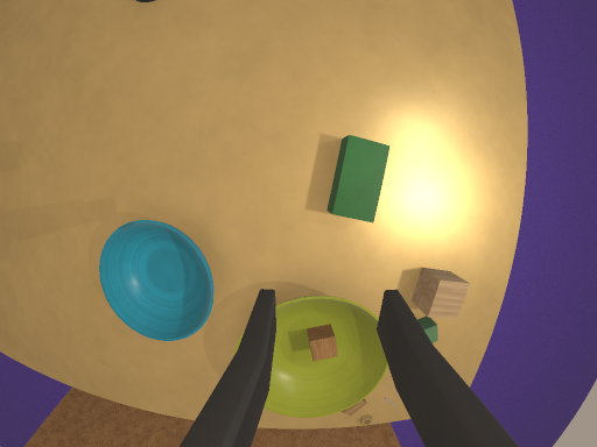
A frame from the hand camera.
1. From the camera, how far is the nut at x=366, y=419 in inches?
Roughly 15.2 inches from the viewpoint.
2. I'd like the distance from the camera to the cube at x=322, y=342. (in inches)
Approximately 12.6 inches.
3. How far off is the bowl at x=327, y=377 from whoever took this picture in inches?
Depth: 14.1 inches.
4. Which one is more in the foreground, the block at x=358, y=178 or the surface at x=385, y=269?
The block at x=358, y=178 is closest.
